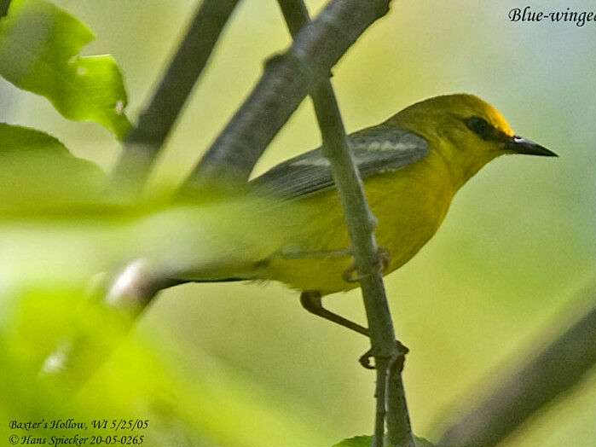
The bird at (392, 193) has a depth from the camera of 29.1 cm.
